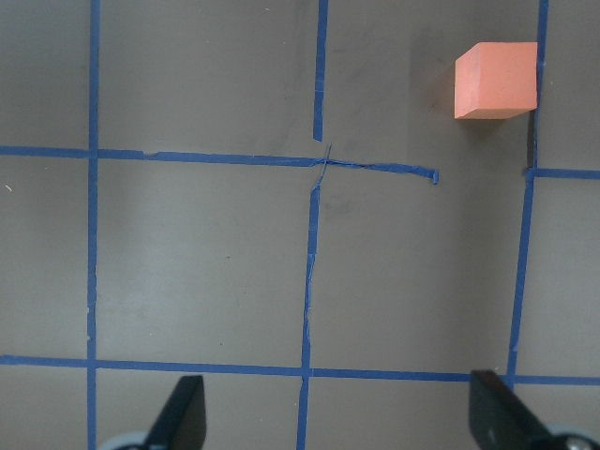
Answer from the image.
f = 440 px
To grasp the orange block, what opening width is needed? 7.6 cm.
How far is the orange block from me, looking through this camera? 41.4 cm.
